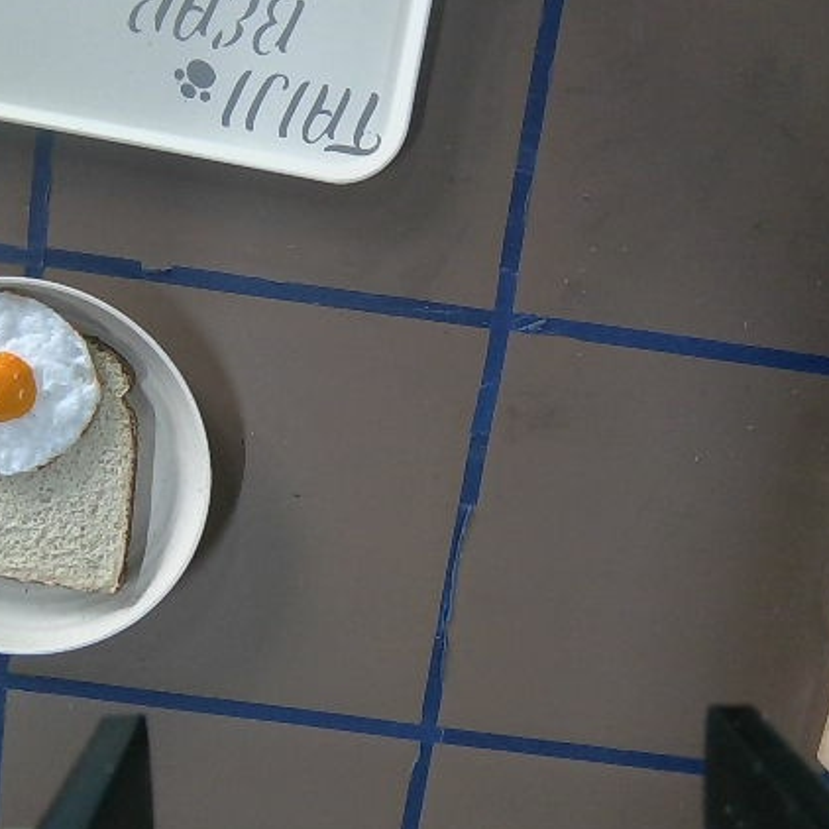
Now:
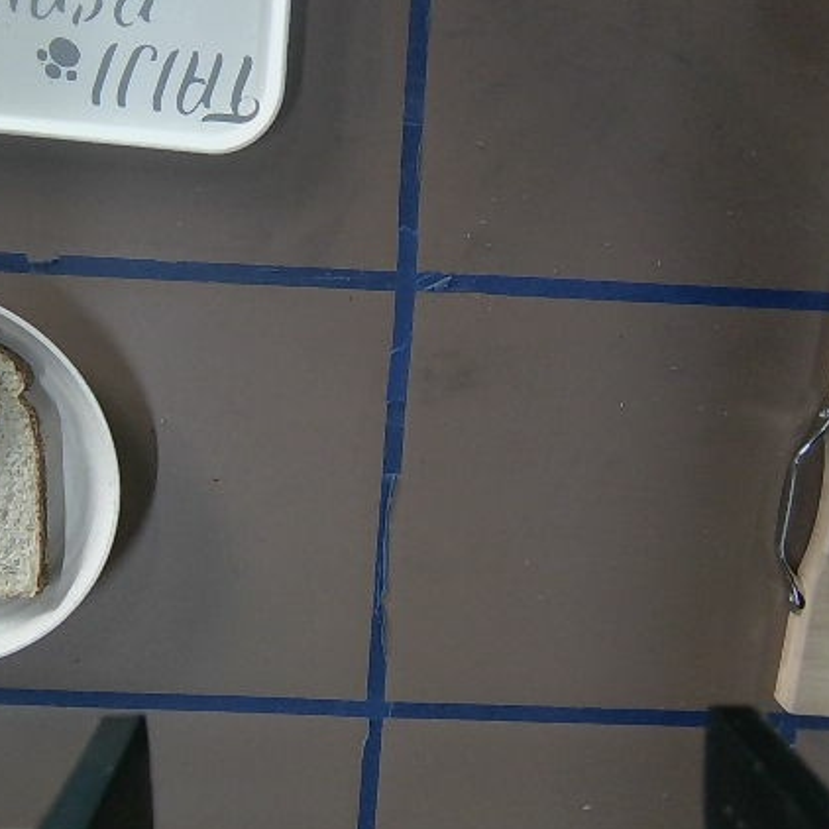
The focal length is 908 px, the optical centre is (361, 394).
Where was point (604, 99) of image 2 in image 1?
[709, 164]
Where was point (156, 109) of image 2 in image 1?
[281, 135]
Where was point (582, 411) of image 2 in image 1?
[658, 461]
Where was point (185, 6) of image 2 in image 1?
[320, 41]
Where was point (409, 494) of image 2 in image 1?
[483, 526]
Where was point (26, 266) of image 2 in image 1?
[140, 273]
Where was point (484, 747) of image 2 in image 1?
[529, 781]
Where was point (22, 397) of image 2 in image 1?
[124, 399]
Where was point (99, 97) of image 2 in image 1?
[228, 119]
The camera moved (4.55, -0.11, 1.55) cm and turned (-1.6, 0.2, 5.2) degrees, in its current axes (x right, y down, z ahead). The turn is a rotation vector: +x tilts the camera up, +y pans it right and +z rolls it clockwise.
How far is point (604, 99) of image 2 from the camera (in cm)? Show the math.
In image 1: (709, 164)
Lens distortion: small
Corrected for the turn = (709, 164) rotated by (1.6, -0.2, -5.2) degrees = (685, 106)
Shift in x = 685 - 604 = 81 px
Pixels from centre = 685 - 361 = 324 px
Depth = (focal length · move right - pixels from centre · move ahead) / shift = (908 · 4.55 - 324 · 1.55) / 81 = (4131.4 - 502.2) / 81 = 3629.2 / 81 = 44.8 cm
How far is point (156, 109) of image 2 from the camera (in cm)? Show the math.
In image 1: (281, 135)
Lens distortion: small
Corrected for the turn = (281, 135) rotated by (1.6, -0.2, -5.2) degrees = (253, 116)
Shift in x = 253 - 156 = 97 px
Pixels from centre = 253 - 361 = -108 px
Depth = (focal length · move right - pixels from centre · move ahead) / shift = (908 · 4.55 - (-108) · 1.55) / 97 = (4131.4 - (-167.4)) / 97 = 4298.8 / 97 = 44.3 cm
